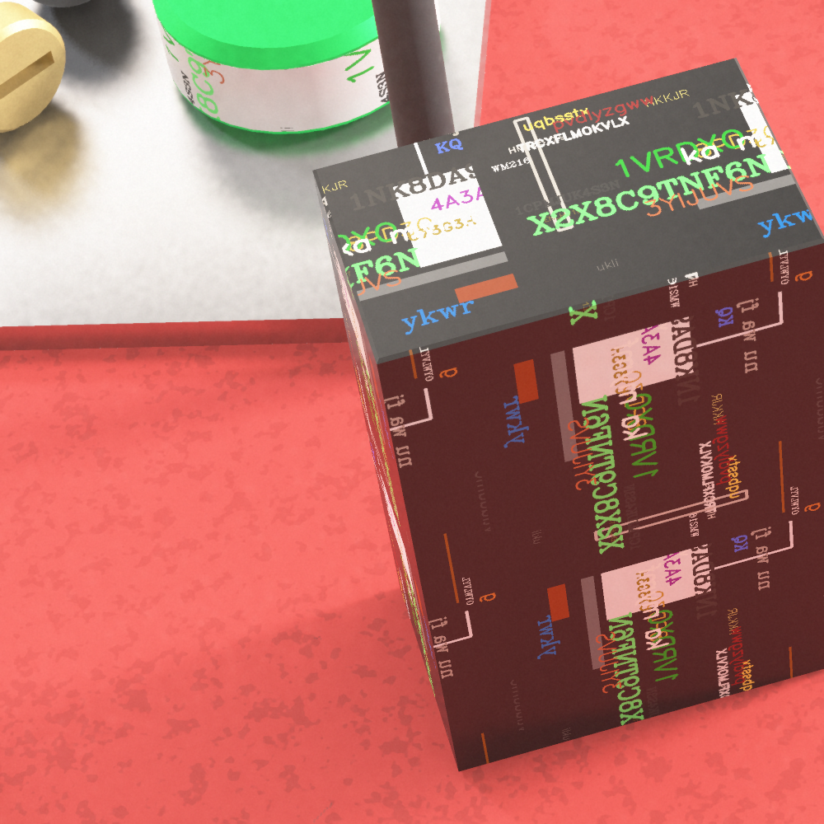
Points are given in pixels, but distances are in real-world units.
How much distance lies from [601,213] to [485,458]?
0.061 metres

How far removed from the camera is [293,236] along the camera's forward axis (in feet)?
2.857

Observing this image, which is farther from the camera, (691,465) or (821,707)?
(821,707)

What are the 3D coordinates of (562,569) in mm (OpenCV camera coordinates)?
(35, 37, 704)

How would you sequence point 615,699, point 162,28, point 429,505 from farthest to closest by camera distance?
point 162,28 > point 615,699 > point 429,505

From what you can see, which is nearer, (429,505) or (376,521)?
(429,505)

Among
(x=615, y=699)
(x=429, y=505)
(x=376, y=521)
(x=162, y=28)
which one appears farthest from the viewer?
(x=162, y=28)

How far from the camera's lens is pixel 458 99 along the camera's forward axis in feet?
2.953

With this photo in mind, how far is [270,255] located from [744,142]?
0.763 feet

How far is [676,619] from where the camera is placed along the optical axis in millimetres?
729

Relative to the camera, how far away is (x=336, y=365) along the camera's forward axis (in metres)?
0.850

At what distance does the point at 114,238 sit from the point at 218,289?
0.133 ft

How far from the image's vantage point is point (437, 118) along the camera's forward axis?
30.55 inches

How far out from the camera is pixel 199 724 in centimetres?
77.4

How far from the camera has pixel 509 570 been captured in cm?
69.9

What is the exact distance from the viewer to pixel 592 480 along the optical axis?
2.240ft

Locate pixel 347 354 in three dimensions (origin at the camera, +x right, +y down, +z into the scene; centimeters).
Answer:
(-1.8, -1.6, 85.2)

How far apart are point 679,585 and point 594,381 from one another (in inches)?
3.22

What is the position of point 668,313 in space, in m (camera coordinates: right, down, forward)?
(0.056, -0.021, 0.648)

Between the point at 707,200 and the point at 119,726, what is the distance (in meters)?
0.226

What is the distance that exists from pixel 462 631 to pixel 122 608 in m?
0.127

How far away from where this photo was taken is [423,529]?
0.680m
